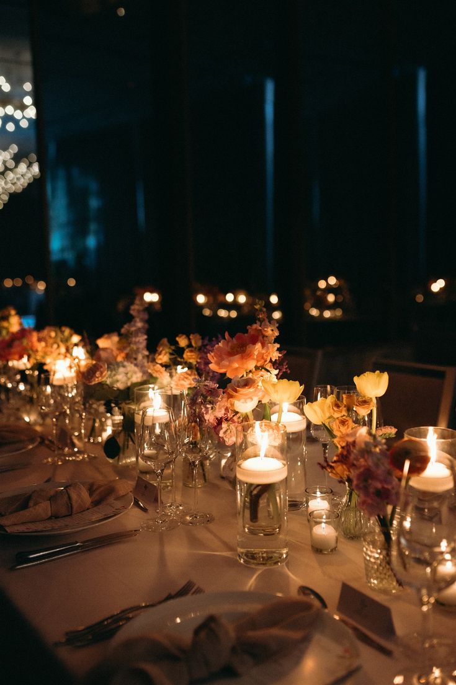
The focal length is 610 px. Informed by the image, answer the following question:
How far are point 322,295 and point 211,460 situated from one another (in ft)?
14.8

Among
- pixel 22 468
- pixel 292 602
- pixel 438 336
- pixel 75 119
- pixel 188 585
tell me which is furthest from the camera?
pixel 75 119

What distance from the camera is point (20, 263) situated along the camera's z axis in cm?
875

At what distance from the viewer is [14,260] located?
8617 millimetres

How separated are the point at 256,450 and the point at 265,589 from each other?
0.81 feet

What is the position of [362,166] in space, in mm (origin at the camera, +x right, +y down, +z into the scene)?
(1581, -2070, 7191)

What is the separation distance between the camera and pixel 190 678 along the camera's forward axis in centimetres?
74

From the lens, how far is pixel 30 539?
4.02ft

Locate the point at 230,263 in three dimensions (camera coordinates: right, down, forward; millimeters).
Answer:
(33, -1041, 8086)

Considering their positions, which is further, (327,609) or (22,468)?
(22,468)

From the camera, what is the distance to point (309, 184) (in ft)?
24.0

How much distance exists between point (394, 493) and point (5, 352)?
1.90m

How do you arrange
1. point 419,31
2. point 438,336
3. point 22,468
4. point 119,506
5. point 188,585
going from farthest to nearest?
1. point 419,31
2. point 438,336
3. point 22,468
4. point 119,506
5. point 188,585

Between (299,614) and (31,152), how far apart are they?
7.16 meters

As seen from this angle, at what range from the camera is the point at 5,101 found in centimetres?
630

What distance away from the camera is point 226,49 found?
6598 mm

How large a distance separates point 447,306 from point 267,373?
463 cm

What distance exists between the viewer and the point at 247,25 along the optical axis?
600 centimetres

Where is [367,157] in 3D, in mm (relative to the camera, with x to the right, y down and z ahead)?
(1641, -2173, 7195)

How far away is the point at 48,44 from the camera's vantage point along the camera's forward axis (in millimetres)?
6129

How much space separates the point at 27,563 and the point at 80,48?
6.31 meters

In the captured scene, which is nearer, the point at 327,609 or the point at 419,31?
the point at 327,609

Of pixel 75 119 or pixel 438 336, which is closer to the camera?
pixel 438 336
